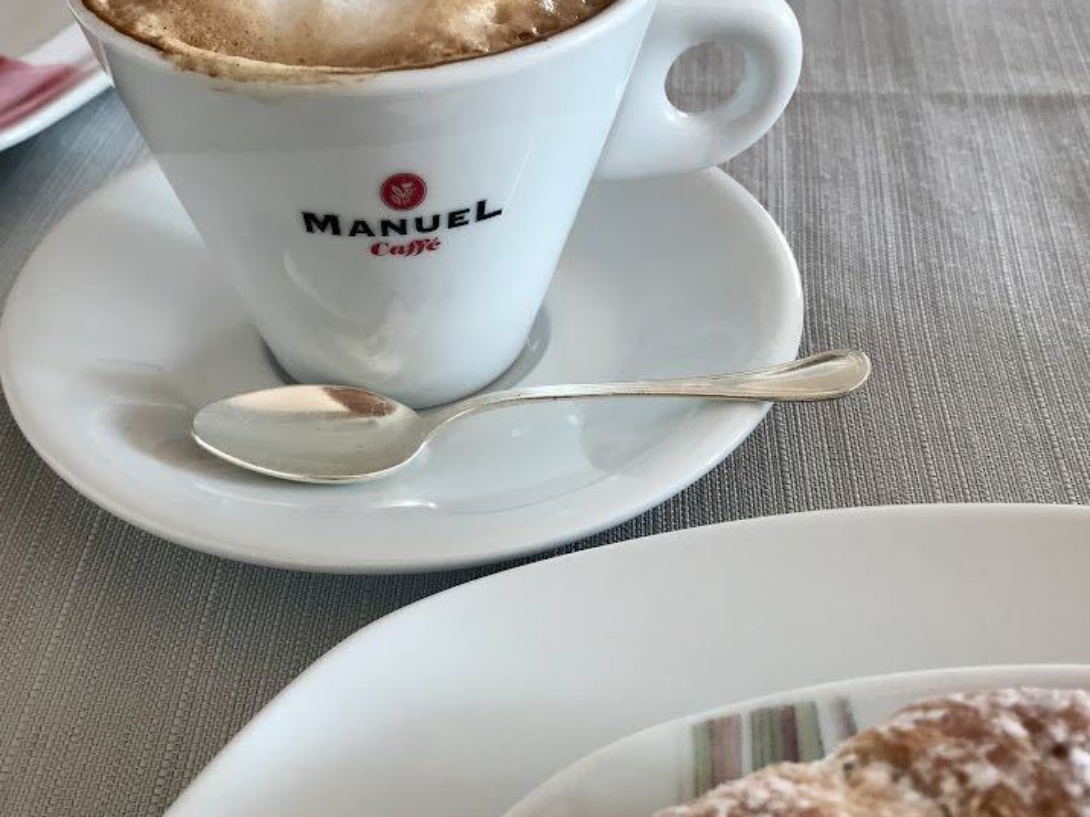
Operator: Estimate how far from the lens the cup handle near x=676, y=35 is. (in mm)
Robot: Somewhere near 312 millimeters.
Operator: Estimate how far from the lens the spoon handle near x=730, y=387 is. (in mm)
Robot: Somewhere near 299 millimeters.
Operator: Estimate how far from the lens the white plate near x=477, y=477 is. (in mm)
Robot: Somewhere near 296 millimeters.
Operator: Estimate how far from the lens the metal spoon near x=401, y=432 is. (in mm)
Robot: Somewhere near 305 millimeters.
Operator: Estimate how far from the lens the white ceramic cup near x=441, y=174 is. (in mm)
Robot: Somewhere near 284 millimeters.
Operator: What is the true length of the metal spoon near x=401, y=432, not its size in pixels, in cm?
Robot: Best guess, 11.8 centimeters.
